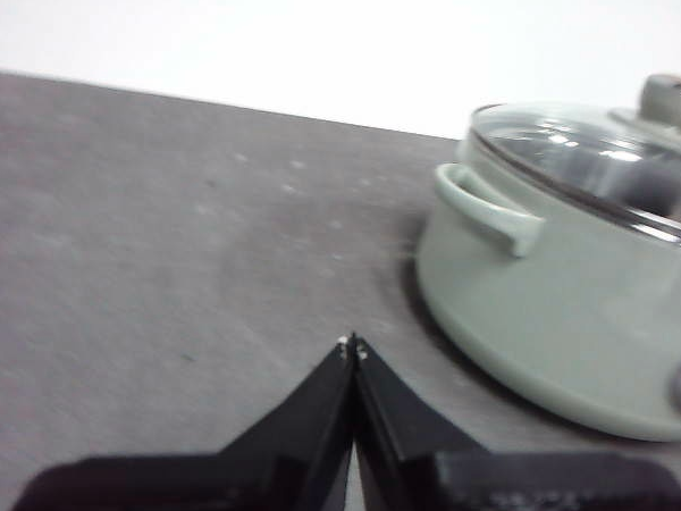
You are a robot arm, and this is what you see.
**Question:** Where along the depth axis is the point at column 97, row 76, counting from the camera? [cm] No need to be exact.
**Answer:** About 71 cm

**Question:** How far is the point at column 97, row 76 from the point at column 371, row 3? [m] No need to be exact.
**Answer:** About 0.39 m

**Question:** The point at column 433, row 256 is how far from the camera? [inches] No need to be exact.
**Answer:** About 14 in

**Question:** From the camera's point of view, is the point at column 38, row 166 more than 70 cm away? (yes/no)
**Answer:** No

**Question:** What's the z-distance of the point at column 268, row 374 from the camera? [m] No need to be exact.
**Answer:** About 0.31 m

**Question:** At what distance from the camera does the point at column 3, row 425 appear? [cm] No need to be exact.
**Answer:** About 25 cm

